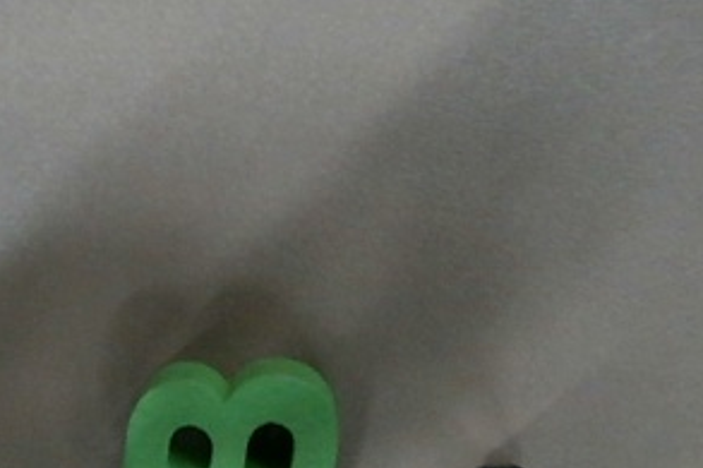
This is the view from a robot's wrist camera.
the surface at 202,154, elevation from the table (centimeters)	0.0
